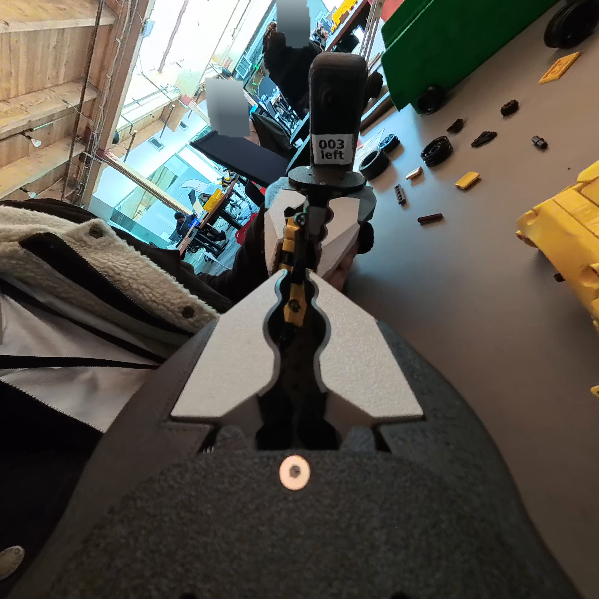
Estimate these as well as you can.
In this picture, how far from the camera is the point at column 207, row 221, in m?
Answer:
About 3.313 m
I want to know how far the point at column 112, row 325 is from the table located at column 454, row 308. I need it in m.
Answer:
About 0.356 m
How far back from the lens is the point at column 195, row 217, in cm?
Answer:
About 399.4 cm
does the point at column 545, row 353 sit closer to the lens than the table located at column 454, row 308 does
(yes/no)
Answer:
Yes
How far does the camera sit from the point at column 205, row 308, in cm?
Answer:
About 31.1 cm
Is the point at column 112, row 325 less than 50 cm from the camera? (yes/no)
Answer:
Yes
